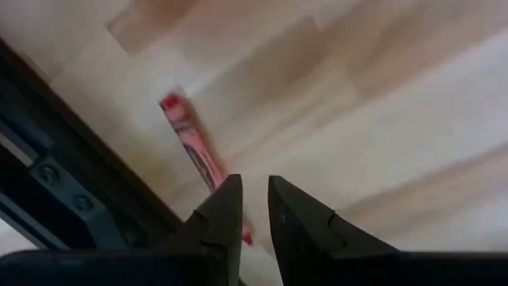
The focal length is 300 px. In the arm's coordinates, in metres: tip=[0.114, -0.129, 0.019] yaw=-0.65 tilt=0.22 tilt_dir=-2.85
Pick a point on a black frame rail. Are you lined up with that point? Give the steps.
Black frame rail: at (42, 175)
Where the gripper would land: (259, 144)
Gap right in the image: about -0.099 m
Gap up in the image: about -0.011 m
Image right, in the arm's axes = (cos(yaw), sin(yaw)) = (cos(-0.65), sin(-0.65)) = (0.796, -0.605)
Image up, in the arm's axes = (-sin(yaw), cos(yaw)) = (0.605, 0.796)
Move = gap right * image right + gap up * image up = -0.099 * (0.796, -0.605) + (-0.011) * (0.605, 0.796) = (-0.085, 0.051) m
Target = tip + move = (0.114, -0.129) + (-0.085, 0.051) = (0.029, -0.078) m
Distance to move = sqrt((-0.085)^2 + 0.051^2) = 0.099 m
Lined up (within 0.02 m)? 0.099 >= 0.02, so no
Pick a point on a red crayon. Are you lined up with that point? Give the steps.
Red crayon: at (192, 143)
Where the gripper would land: (259, 144)
Gap right in the image: about -0.032 m
Gap up in the image: about -0.001 m
Image right, in the arm's axes = (cos(yaw), sin(yaw)) = (cos(-0.65), sin(-0.65)) = (0.796, -0.605)
Image up, in the arm's axes = (-sin(yaw), cos(yaw)) = (0.605, 0.796)
Move = gap right * image right + gap up * image up = -0.032 * (0.796, -0.605) + (-0.001) * (0.605, 0.796) = (-0.026, 0.019) m
Target = tip + move = (0.114, -0.129) + (-0.026, 0.019) = (0.088, -0.110) m
Distance to move = sqrt((-0.026)^2 + 0.019^2) = 0.032 m
Lined up (within 0.02 m)? 0.032 >= 0.02, so no
